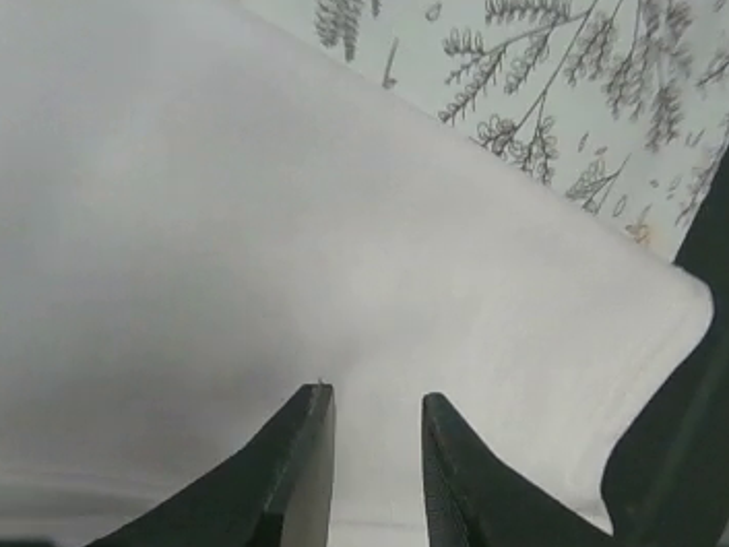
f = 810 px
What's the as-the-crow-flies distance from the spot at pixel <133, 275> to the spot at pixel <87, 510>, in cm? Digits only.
5.1
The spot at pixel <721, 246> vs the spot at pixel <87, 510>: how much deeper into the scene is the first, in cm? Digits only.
10.0
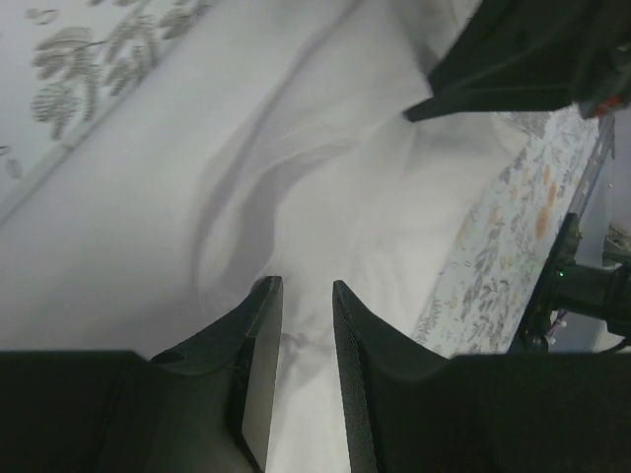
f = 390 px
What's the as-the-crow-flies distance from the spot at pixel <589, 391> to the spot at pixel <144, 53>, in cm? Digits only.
14.3
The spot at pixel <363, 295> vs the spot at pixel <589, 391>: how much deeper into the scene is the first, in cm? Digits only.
19.2
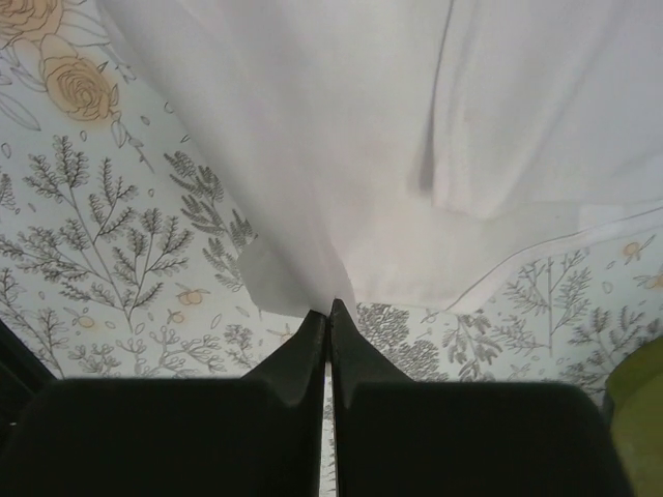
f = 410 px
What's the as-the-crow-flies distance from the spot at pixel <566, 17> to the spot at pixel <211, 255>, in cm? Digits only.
20.1
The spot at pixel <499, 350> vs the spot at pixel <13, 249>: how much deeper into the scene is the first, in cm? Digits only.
7.1
